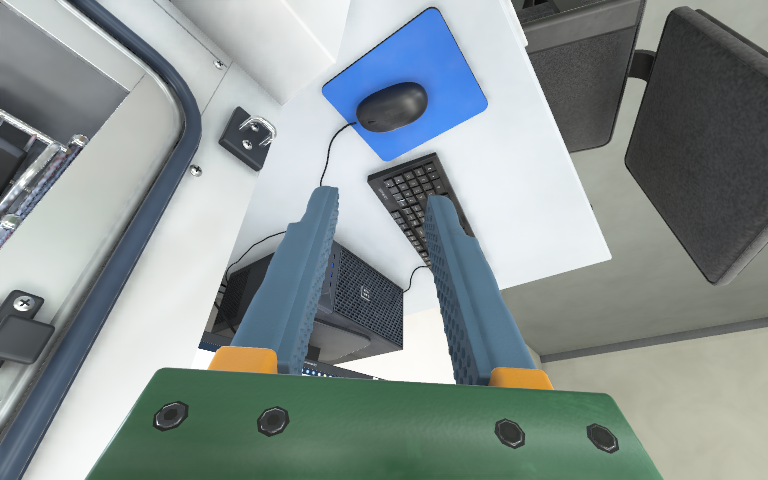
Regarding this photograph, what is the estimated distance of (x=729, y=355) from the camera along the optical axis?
9.935 ft

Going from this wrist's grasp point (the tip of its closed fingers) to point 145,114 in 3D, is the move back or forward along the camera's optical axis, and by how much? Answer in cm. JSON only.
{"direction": "forward", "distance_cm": 4.8}

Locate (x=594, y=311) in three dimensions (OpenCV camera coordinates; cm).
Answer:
(179.6, 61.0, 302.4)

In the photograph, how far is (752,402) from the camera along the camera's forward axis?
9.234 ft

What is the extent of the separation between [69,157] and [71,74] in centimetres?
4.9

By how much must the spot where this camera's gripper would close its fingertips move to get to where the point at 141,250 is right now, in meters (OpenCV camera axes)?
(-0.126, 0.021, 0.019)

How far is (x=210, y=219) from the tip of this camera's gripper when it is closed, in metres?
0.127

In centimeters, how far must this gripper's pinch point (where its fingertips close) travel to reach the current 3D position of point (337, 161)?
47.2

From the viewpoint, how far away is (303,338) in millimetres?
93

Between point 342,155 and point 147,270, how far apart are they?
45.1cm

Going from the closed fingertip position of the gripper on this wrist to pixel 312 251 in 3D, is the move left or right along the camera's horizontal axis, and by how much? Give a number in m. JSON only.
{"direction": "left", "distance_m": 0.022}

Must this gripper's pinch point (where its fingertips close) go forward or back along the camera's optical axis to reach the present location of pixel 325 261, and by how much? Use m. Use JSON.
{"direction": "back", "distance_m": 0.040}

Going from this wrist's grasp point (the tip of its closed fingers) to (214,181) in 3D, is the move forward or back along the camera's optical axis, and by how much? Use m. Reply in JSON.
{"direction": "forward", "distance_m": 0.074}

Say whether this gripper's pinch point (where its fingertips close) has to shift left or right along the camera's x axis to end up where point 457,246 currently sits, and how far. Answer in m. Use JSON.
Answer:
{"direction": "right", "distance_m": 0.027}

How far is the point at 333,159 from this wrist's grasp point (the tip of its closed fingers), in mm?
471

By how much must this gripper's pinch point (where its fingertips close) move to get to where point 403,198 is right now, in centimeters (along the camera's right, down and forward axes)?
(3.7, -6.1, 48.9)

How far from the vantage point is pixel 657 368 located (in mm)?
3275

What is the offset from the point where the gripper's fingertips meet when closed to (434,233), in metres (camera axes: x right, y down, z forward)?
(0.021, 0.013, -0.025)

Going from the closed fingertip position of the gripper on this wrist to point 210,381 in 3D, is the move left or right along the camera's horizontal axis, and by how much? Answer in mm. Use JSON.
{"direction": "left", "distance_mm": 28}

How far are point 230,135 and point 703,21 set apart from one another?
87.3 centimetres
